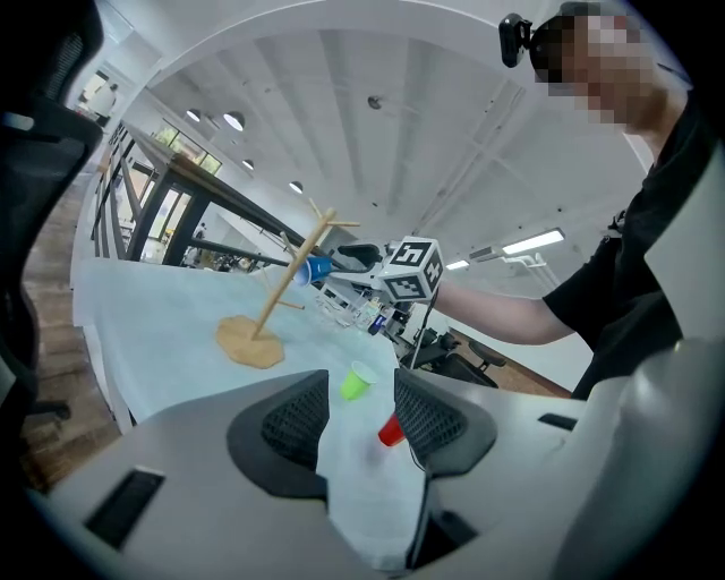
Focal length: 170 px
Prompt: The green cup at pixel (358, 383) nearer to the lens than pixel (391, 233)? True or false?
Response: true

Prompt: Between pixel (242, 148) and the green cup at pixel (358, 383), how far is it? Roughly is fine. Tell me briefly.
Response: That's roughly 8.0 m.

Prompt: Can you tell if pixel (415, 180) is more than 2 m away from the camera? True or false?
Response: true

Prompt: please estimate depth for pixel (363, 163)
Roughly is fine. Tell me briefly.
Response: Looks like 4.3 m.

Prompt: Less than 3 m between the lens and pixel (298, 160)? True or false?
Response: false

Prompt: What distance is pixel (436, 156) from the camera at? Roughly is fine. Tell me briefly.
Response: Maybe 2.6 m.

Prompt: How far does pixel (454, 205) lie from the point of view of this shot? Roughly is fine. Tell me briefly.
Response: Maybe 3.5 m.

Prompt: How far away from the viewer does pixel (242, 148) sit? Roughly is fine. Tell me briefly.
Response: About 4.6 m from the camera.

